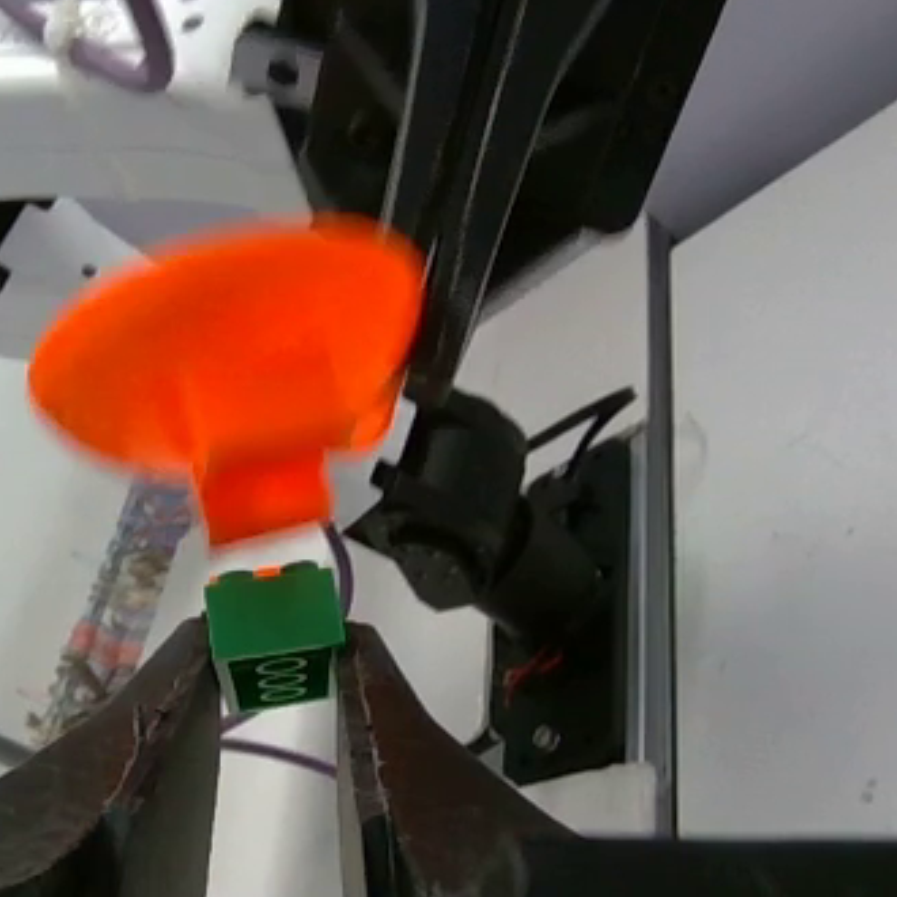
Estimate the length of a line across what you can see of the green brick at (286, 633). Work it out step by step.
Real size ≈ 1.6 cm
Endpoints: (214, 646), (343, 624)
Size in pixels = sqrt((343 - 214)^2 + (646 - 624)^2) = 131 px
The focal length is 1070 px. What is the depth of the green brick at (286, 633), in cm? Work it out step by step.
Depth = focal length * real size / size in pixels = 1070 * 1.6 / 131 = 13.1 cm
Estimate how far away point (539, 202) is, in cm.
17.9
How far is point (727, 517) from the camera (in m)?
0.523
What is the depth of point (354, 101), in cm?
17.8
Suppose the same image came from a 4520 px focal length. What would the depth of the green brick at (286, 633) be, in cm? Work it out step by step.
Depth = focal length * real size / size in pixels = 4520 * 1.6 / 131 = 55.2 cm
